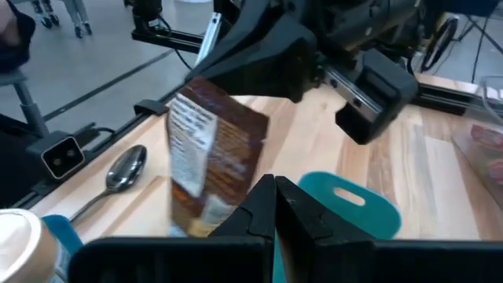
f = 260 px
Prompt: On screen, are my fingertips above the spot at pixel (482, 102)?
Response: No

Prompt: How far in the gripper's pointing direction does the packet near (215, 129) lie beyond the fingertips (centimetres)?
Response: 3.9 centimetres

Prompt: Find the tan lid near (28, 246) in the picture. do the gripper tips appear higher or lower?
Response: Higher

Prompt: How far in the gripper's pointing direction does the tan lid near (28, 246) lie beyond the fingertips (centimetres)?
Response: 2.4 centimetres

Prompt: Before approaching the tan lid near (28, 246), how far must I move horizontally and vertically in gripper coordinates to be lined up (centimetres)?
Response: 14.4 centimetres to the left / 5.5 centimetres down

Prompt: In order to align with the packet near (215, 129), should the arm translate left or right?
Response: Left

